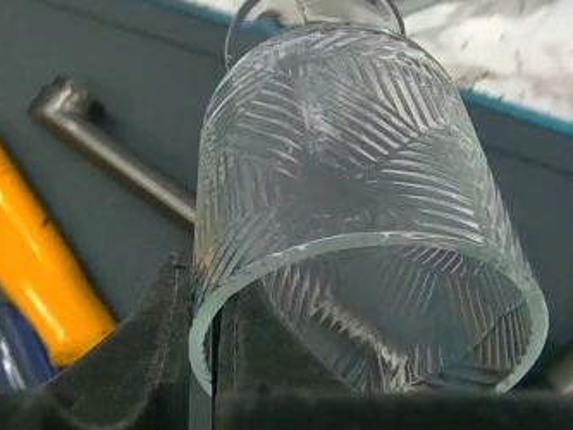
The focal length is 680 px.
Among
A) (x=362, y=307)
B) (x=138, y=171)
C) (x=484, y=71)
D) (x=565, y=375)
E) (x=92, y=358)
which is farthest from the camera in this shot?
(x=484, y=71)

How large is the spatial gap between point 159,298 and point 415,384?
0.207 feet

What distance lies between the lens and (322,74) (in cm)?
14.0

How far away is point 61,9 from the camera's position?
0.296 meters

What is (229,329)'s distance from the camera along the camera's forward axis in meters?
0.103

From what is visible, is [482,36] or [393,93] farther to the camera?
[482,36]

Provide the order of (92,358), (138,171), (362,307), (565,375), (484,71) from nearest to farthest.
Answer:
(92,358)
(362,307)
(565,375)
(138,171)
(484,71)

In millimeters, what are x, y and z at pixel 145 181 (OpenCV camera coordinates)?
(-55, -13, 258)

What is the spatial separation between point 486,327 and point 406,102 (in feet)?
0.158

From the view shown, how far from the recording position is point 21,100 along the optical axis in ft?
0.949

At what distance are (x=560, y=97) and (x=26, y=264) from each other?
249 mm

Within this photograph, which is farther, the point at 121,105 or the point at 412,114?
the point at 121,105

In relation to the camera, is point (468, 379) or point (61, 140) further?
point (61, 140)

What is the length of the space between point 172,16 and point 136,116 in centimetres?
4.8

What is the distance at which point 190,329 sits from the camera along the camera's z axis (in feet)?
0.377

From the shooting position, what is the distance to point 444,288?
15.0 cm

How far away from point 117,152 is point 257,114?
13.6cm

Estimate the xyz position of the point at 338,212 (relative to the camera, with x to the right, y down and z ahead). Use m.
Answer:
(0.008, -0.001, 0.113)

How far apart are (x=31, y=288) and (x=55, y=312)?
14 mm

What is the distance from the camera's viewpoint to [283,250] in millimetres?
112

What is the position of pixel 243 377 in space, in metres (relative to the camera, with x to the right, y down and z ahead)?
(-0.005, 0.020, 0.083)

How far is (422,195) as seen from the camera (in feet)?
0.384

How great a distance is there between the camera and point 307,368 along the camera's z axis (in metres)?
0.086
